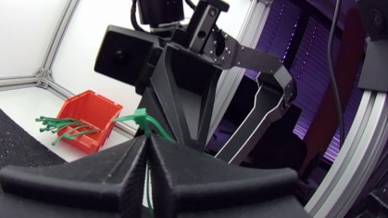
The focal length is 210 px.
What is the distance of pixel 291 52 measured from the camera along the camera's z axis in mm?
2359

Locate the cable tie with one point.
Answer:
(143, 121)

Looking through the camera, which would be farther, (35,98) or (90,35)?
(90,35)

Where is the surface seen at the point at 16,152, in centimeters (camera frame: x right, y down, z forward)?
(-38.8, 11.6, 34.2)

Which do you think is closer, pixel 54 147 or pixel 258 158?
pixel 54 147

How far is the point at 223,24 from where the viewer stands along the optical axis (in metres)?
0.77

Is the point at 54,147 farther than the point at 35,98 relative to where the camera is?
No

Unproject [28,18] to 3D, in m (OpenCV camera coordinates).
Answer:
(-0.584, -0.319, 0.526)

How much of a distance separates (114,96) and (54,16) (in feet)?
1.43

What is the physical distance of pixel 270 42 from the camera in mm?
2384

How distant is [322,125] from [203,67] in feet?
7.99

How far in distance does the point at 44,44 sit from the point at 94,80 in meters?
0.29

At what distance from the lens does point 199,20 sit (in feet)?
0.52

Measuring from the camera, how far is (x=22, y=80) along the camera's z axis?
0.61 metres

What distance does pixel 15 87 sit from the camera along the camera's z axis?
1.910 feet

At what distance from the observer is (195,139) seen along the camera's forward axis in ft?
0.38

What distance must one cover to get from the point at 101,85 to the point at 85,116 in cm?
17.1

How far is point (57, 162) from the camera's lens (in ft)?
1.36
